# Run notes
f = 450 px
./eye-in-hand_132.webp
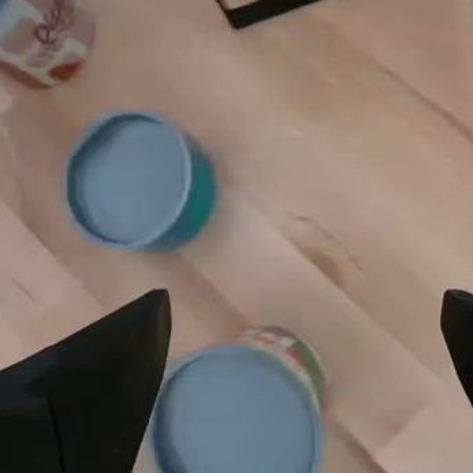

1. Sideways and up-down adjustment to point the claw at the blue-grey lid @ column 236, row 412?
2.4 cm to the left, then 6.2 cm down
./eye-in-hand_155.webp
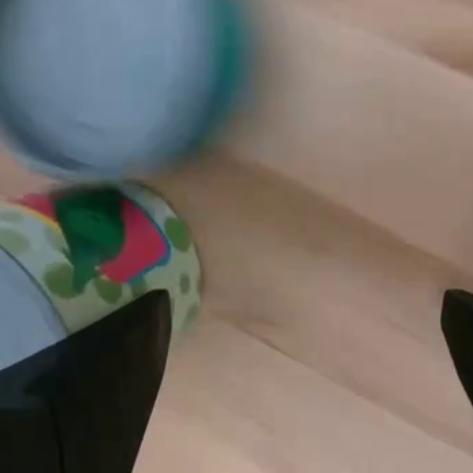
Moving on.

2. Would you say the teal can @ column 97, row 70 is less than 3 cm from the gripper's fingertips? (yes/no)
no
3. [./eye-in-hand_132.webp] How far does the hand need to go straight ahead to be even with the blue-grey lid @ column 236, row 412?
approximately 3.1 cm
